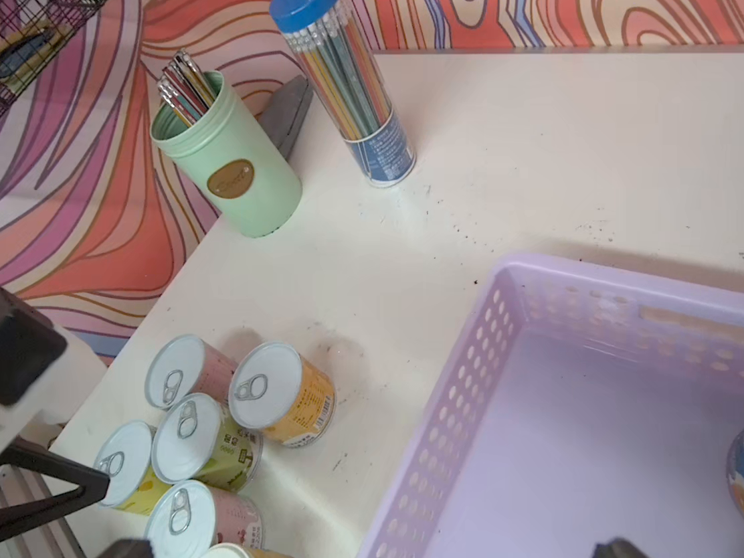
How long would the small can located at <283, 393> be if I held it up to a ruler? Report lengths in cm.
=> The longest visible dimension of the small can located at <283, 393> is 9.5 cm.
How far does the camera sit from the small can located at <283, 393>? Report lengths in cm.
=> Relative to the camera, the small can located at <283, 393> sits at a depth of 38.2 cm.
